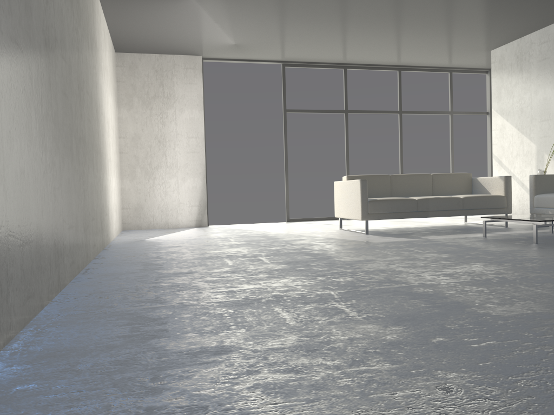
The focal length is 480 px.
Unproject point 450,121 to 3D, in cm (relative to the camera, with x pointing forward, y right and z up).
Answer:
(818, 297, 147)

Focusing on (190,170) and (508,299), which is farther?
(190,170)

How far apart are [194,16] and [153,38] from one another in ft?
3.13

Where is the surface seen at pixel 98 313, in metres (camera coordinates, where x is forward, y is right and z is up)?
(2.01, -0.75, -0.44)

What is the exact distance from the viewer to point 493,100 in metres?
7.17

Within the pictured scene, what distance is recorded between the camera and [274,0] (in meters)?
5.05

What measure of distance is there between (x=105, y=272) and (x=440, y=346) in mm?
2272

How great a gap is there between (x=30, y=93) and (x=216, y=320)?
1.24 m

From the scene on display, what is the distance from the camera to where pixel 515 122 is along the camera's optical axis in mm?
6731

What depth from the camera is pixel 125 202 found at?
6.79 meters

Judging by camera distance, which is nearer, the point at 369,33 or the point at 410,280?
the point at 410,280

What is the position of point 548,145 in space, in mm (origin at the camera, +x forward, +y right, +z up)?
(6190, 3501, 799)

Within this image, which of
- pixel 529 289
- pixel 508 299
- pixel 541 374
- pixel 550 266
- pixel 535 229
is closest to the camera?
pixel 541 374

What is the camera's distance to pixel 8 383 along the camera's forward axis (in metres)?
1.27

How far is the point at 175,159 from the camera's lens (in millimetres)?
6937

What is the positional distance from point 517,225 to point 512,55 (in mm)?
2589

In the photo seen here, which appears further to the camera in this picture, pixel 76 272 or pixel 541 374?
pixel 76 272

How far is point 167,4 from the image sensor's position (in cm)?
507

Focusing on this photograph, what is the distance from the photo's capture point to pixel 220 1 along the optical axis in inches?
199

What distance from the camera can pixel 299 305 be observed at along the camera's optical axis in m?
2.04

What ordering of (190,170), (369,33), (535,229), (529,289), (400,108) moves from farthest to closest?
(400,108)
(190,170)
(369,33)
(535,229)
(529,289)

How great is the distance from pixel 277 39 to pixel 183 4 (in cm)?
163

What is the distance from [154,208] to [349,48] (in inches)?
142
